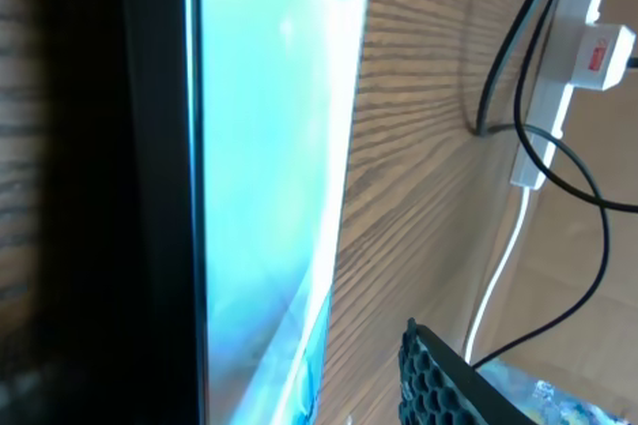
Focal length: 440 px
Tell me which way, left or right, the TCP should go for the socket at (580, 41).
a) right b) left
a
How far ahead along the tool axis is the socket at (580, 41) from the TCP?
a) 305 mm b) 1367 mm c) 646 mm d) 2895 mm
a
